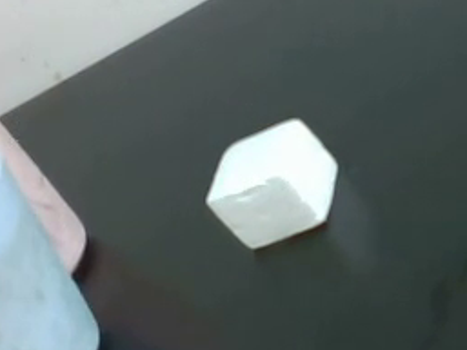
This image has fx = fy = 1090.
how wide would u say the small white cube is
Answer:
4.9 centimeters
